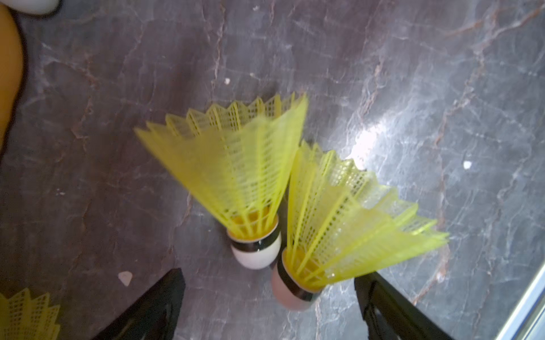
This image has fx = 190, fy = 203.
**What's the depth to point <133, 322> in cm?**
6.3

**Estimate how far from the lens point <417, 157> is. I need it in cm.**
11.3

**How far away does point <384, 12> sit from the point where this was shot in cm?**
10.4

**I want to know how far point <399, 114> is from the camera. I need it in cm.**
11.0

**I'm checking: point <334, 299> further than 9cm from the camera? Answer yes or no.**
yes

